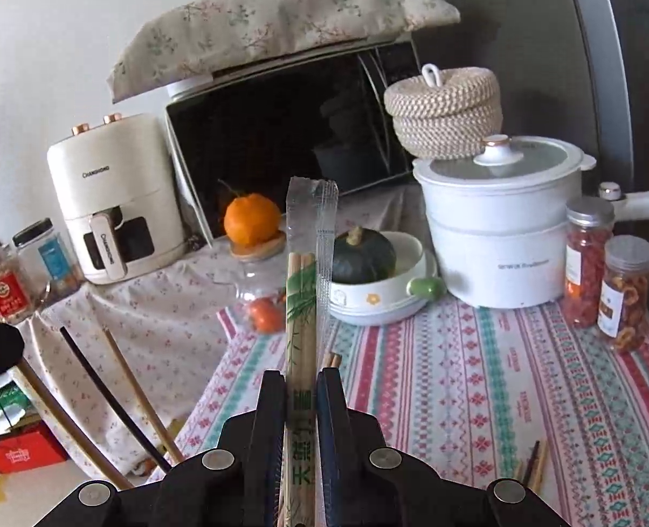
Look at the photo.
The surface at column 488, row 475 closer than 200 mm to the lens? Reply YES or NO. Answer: NO.
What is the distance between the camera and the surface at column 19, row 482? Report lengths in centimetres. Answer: About 71.8 cm.
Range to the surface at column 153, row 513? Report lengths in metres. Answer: 0.059 m or so.
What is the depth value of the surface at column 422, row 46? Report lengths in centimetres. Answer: Its depth is about 75.3 cm.
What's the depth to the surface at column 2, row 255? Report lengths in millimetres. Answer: Roughly 616 mm from the viewpoint.
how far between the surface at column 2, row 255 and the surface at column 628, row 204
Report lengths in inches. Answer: 43.1 in or so.
